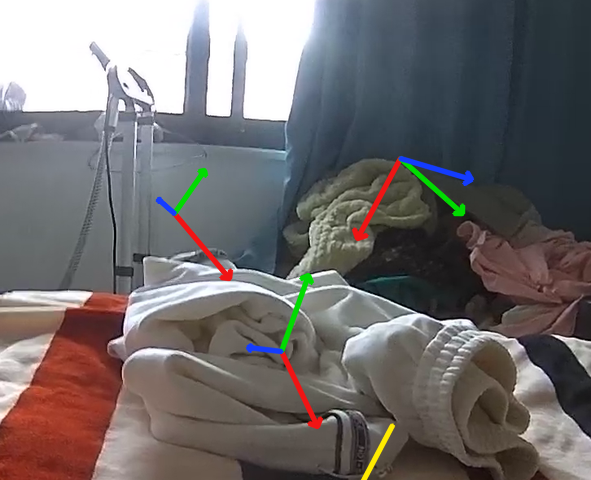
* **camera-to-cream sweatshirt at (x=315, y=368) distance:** 1.9 feet.
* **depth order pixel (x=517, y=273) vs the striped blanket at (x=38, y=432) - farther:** Pixel (x=517, y=273).
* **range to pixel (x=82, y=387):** 1.8 feet.
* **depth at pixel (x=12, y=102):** 6.2 feet.
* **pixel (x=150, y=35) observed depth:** 6.5 feet.
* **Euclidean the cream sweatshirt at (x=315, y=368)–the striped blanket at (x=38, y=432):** 0.9 feet.
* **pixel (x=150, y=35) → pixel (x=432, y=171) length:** 3.4 feet.
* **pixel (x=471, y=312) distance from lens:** 5.0 feet.
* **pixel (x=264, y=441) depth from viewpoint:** 1.5 feet.
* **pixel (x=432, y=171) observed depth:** 6.1 feet.
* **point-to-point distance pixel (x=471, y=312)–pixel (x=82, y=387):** 3.8 feet.
